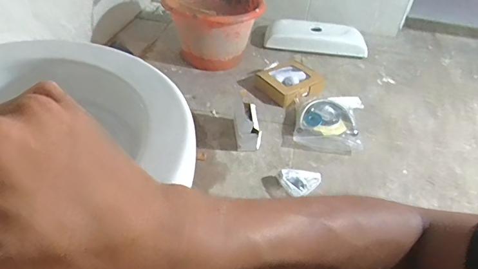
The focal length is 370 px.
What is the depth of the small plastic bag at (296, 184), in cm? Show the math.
Edges: (277, 177), (321, 181)
Real size ≈ 9.3 cm
Apparent size = sqrt((321 - 277)^2 + (181 - 177)^2) = 44 px
Distance from the camera = focal length * real size / apparent size = 370 * 9.3 / 44 = 78.2 cm
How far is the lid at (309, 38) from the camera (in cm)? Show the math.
Edges: (265, 33), (365, 43)
Real size ≈ 34.5 cm
Apparent size = sqrt((365 - 265)^2 + (43 - 33)^2) = 100 px
Distance from the camera = focal length * real size / apparent size = 370 * 34.5 / 100 = 127.7 cm
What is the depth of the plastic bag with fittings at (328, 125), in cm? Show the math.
Edges: (293, 133), (358, 133)
Real size ≈ 17.1 cm
Apparent size = 358 - 293 = 65 px
Distance from the camera = focal length * real size / apparent size = 370 * 17.1 / 65 = 97.3 cm
